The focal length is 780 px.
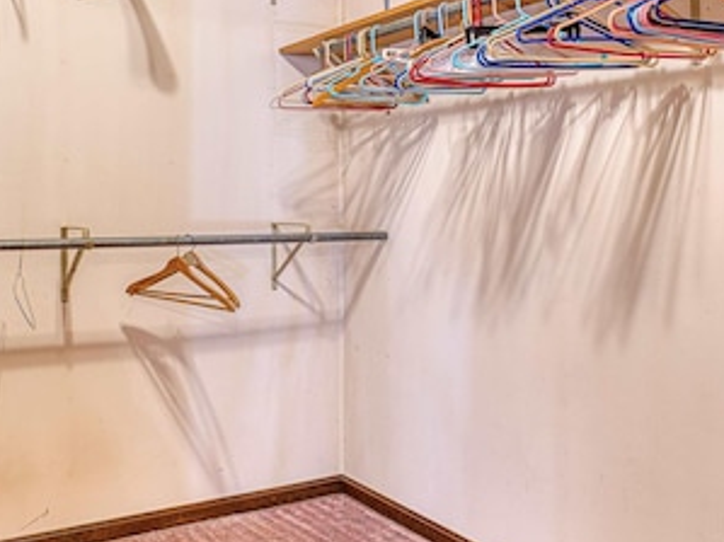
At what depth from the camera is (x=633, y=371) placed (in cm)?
216

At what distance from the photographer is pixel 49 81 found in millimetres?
2454

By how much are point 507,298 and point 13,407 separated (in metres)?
1.61

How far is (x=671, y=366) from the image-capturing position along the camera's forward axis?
2.07 meters

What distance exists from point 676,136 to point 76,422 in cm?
202

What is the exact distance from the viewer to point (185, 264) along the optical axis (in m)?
2.67

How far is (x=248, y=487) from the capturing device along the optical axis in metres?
3.00

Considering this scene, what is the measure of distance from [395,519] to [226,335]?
35.1 inches

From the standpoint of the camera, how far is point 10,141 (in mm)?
2395

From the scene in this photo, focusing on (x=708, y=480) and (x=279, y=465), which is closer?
(x=708, y=480)

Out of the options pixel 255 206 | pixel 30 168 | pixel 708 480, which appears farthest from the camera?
pixel 255 206

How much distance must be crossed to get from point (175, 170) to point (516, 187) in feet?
3.84

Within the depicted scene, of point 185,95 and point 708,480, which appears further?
point 185,95

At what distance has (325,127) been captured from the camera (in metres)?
3.09

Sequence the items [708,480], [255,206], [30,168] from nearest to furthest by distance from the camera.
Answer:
[708,480] → [30,168] → [255,206]

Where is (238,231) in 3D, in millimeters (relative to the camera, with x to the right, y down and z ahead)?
(-468, -151, 2894)

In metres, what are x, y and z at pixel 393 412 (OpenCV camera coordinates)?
(0.10, 0.51, 2.97)

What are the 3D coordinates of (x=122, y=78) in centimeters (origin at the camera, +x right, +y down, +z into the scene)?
(-84, -67, 260)

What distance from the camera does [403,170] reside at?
2.87 meters

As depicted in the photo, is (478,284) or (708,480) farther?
(478,284)

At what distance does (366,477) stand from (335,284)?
747mm

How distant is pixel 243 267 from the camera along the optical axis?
2.93m

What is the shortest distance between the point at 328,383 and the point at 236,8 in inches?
59.3
